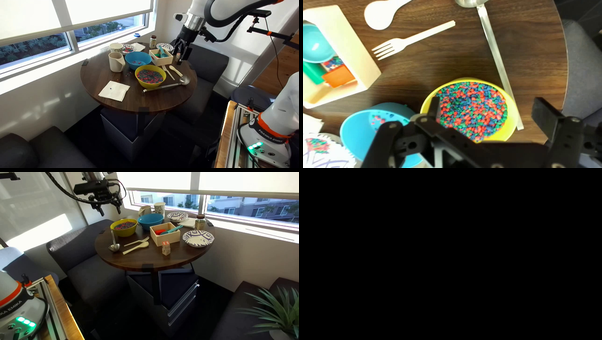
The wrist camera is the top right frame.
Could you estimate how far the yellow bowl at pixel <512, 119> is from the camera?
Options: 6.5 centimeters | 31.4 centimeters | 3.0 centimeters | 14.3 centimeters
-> 31.4 centimeters
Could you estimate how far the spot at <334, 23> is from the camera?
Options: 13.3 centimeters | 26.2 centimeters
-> 26.2 centimeters
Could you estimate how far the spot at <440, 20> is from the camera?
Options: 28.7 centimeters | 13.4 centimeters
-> 28.7 centimeters
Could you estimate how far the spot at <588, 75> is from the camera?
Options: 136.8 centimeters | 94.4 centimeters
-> 94.4 centimeters
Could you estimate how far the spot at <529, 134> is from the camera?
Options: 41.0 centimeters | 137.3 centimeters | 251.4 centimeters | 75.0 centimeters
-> 41.0 centimeters
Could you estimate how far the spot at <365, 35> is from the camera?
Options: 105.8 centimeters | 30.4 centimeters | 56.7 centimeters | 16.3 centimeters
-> 30.4 centimeters
